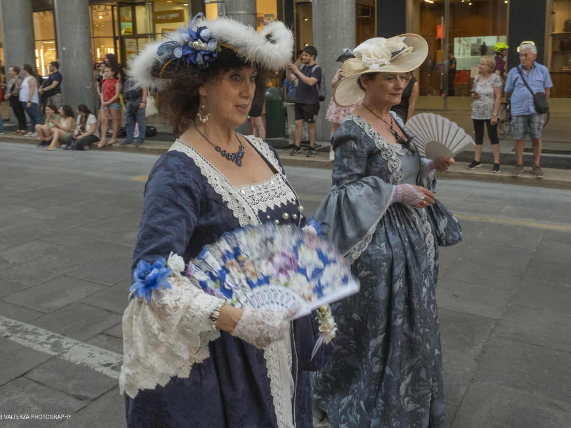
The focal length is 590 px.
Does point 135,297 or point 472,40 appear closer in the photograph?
point 135,297

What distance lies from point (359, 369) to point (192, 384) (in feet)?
4.37

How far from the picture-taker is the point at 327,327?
2.07m

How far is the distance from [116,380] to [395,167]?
2.02 m

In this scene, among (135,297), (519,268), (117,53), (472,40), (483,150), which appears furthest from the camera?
(117,53)

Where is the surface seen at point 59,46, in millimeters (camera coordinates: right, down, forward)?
(-6069, -4498, 15938)

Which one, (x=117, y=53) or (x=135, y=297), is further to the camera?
(x=117, y=53)

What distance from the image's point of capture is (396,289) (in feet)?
9.04

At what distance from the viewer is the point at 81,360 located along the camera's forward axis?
370 centimetres

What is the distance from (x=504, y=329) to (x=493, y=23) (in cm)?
1407

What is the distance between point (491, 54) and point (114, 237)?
13.1 meters

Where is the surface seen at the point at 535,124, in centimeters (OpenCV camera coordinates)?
(364, -130, 864)

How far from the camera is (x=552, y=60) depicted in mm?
15631

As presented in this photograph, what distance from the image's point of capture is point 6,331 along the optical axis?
410cm

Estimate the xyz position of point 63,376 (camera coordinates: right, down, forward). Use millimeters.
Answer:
(-1305, 960, 3502)

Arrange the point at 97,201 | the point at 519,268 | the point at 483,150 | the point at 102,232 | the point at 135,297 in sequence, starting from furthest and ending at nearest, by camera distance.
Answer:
the point at 483,150 → the point at 97,201 → the point at 102,232 → the point at 519,268 → the point at 135,297

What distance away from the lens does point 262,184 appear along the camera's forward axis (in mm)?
2047

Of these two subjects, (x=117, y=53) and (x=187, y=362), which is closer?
(x=187, y=362)

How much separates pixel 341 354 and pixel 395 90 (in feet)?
4.45

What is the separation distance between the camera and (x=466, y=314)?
4315mm

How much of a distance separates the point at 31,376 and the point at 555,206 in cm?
642

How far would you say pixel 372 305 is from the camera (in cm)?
280

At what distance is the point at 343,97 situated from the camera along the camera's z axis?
3185mm
